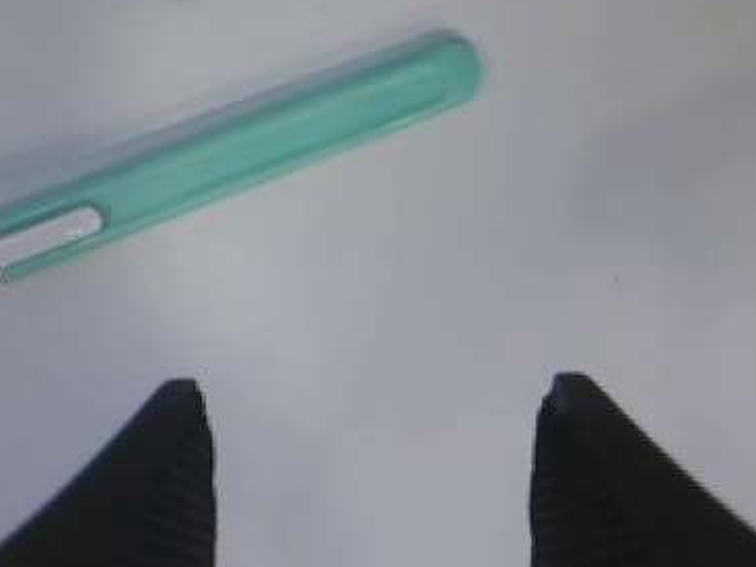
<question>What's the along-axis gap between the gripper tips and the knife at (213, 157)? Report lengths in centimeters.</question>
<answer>about 10.9 centimeters</answer>
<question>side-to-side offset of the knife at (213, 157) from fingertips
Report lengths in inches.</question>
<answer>left: 1.3 inches</answer>
